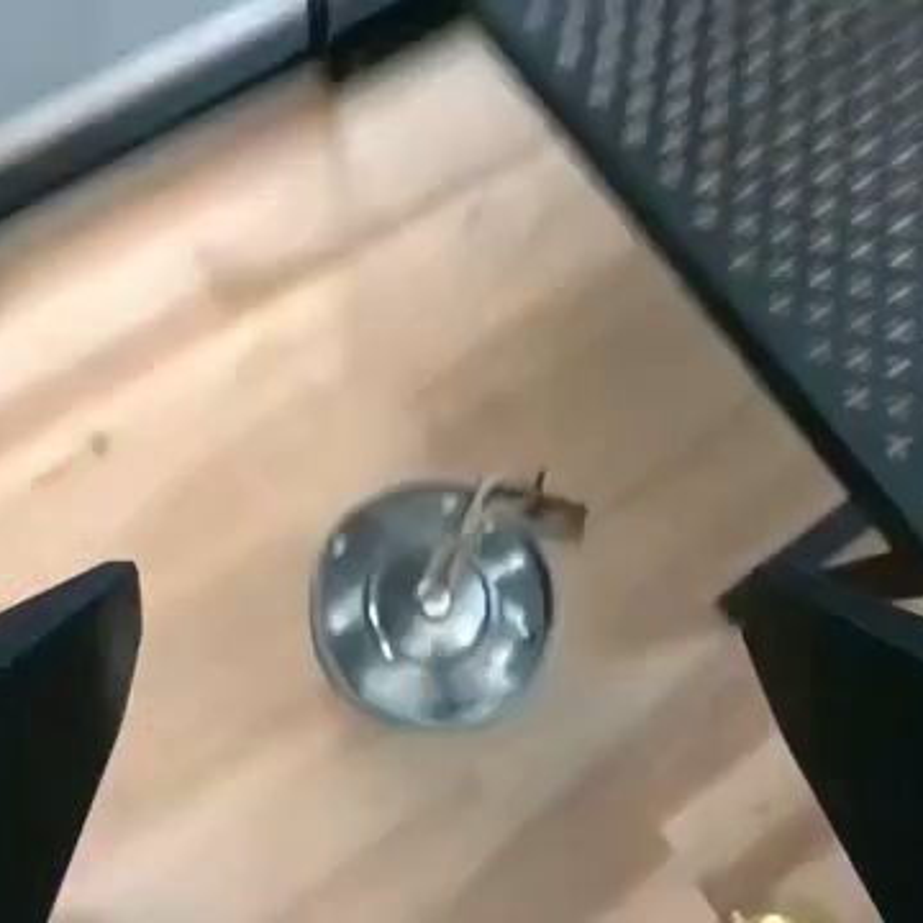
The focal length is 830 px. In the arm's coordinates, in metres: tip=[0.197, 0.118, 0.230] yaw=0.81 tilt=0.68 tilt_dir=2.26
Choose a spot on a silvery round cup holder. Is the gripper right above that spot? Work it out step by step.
Silvery round cup holder: at (432, 606)
Going straight down, the gripper lands at: (335, 713)
Gap right in the picture ≈ 0.031 m
Gap up in the picture ≈ 0.034 m
Picture right, in the arm's axes = (cos(yaw), sin(yaw)) = (cos(0.81), sin(0.81)) = (0.689, 0.724)
Picture up, in the arm's axes = (-sin(yaw), cos(yaw)) = (-0.724, 0.689)
Move = gap right × picture right + gap up × picture up = 0.031 × (0.689, 0.724) + 0.034 × (-0.724, 0.689) = (-0.003, 0.046) m
New position = tip + move = (0.197, 0.118) + (-0.003, 0.046) = (0.194, 0.164) m
Distance to move = √((-0.003)² + 0.046²) = 0.046 m
Lined up (within 0.02 m)? 0.046 ≥ 0.02, so no
